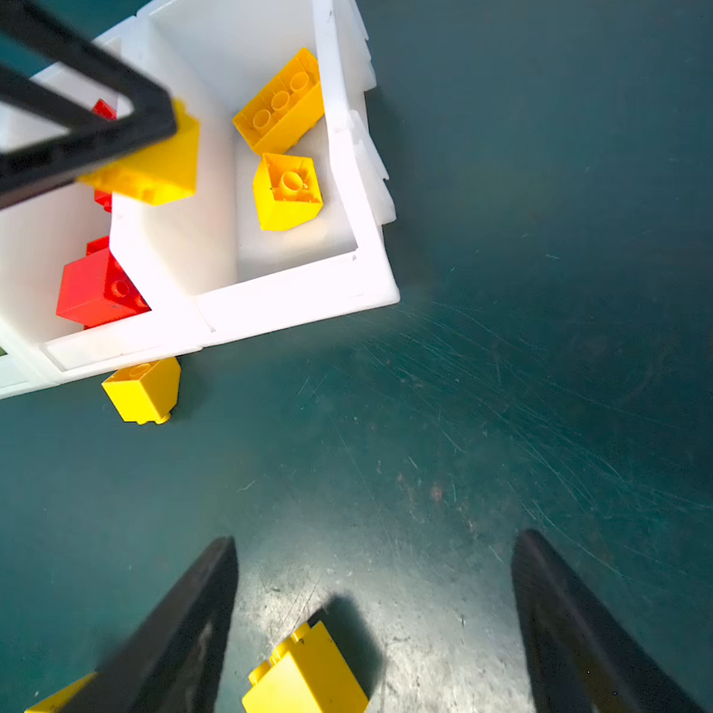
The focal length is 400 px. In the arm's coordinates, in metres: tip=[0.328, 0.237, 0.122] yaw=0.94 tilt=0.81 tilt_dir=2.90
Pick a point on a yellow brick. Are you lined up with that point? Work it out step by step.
Yellow brick: at (141, 387)
Spot straight below the gripper: (438, 501)
Gap right in the image ≈ -0.169 m
Gap up in the image ≈ 0.056 m
Image right, in the arm's axes = (cos(yaw), sin(yaw)) = (cos(0.94), sin(0.94)) = (0.590, 0.808)
Image up, in the arm's axes = (-sin(yaw), cos(yaw)) = (-0.808, 0.590)
Move = gap right × image right + gap up × image up = -0.169 × (0.590, 0.808) + 0.056 × (-0.808, 0.590) = (-0.145, -0.104) m
Target = tip + move = (0.328, 0.237) + (-0.145, -0.104) = (0.183, 0.133) m
Distance to move = √((-0.145)² + (-0.104)²) = 0.178 m
Lined up (within 0.02 m)? 0.178 ≥ 0.02, so no
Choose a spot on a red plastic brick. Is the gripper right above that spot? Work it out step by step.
Red plastic brick: at (101, 298)
Spot straight below the gripper: (438, 501)
Gap right in the image ≈ -0.174 m
Gap up in the image ≈ 0.101 m
Image right, in the arm's axes = (cos(yaw), sin(yaw)) = (cos(0.94), sin(0.94)) = (0.590, 0.808)
Image up, in the arm's axes = (-sin(yaw), cos(yaw)) = (-0.808, 0.590)
Move = gap right × image right + gap up × image up = -0.174 × (0.590, 0.808) + 0.101 × (-0.808, 0.590) = (-0.184, -0.081) m
Target = tip + move = (0.328, 0.237) + (-0.184, -0.081) = (0.144, 0.156) m
Distance to move = √((-0.184)² + (-0.081)²) = 0.201 m
Lined up (within 0.02 m)? 0.201 ≥ 0.02, so no
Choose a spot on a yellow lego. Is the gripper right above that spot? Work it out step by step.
Yellow lego: at (283, 112)
Spot straight below the gripper: (438, 501)
Gap right in the image ≈ -0.078 m
Gap up in the image ≈ 0.212 m
Image right, in the arm's axes = (cos(yaw), sin(yaw)) = (cos(0.94), sin(0.94)) = (0.590, 0.808)
Image up, in the arm's axes = (-sin(yaw), cos(yaw)) = (-0.808, 0.590)
Move = gap right × image right + gap up × image up = -0.078 × (0.590, 0.808) + 0.212 × (-0.808, 0.590) = (-0.217, 0.062) m
Target = tip + move = (0.328, 0.237) + (-0.217, 0.062) = (0.111, 0.299) m
Distance to move = √((-0.217)² + 0.062²) = 0.226 m
Lined up (within 0.02 m)? 0.226 ≥ 0.02, so no
